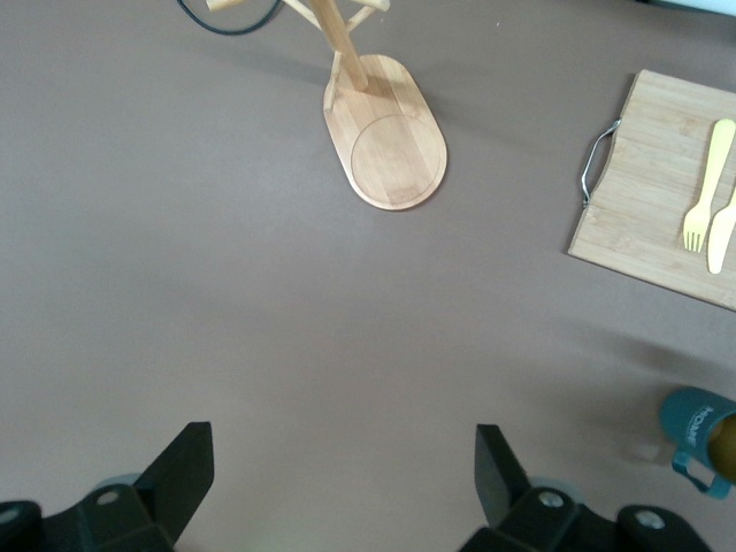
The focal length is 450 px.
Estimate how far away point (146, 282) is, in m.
0.672
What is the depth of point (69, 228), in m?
0.693
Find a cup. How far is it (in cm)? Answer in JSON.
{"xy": [696, 416], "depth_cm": 48.1}
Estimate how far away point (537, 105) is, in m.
0.575
